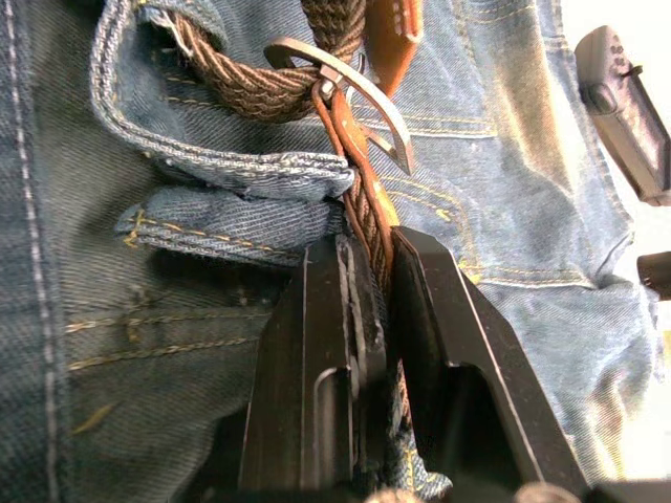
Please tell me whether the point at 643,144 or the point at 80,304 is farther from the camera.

the point at 643,144

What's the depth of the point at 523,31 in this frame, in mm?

286 mm

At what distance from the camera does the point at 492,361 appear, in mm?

60 mm

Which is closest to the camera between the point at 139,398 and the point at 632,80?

the point at 139,398

